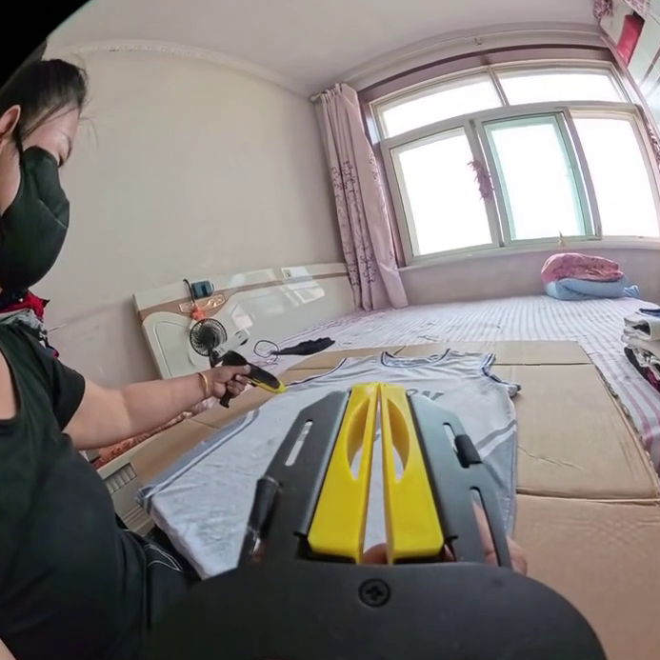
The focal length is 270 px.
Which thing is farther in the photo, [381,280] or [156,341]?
[381,280]

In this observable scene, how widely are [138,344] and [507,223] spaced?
3033 mm

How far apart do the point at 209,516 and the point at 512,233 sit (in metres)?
2.926

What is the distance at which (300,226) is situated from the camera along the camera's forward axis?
97.07 inches

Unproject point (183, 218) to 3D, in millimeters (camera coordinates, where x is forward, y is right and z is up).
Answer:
(1641, -991, 775)

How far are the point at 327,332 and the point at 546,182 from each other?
2.518 meters

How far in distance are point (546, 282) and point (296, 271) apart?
1.975 meters

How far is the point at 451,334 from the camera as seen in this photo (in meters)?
1.192

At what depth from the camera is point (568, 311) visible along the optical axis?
3.539ft

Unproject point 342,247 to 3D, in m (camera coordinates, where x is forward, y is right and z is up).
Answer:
(2.889, 0.116, 0.900)

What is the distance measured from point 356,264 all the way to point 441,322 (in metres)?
1.409

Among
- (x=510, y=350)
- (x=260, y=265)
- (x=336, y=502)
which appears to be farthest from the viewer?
(x=260, y=265)

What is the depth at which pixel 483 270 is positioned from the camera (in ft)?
7.035

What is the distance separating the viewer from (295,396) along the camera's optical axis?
804 millimetres

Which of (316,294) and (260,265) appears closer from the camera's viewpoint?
(260,265)

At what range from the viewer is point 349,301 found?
2.737 m

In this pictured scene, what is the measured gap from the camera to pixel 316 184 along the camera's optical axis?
8.949ft

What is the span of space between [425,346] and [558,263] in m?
1.428

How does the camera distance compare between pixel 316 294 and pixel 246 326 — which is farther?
pixel 316 294

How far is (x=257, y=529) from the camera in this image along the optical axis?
0.183 feet

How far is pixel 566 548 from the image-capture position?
0.124m

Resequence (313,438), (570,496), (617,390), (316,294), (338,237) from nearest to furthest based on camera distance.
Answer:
1. (313,438)
2. (570,496)
3. (617,390)
4. (316,294)
5. (338,237)

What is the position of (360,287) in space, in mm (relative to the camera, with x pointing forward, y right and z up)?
(2752, 304, 444)
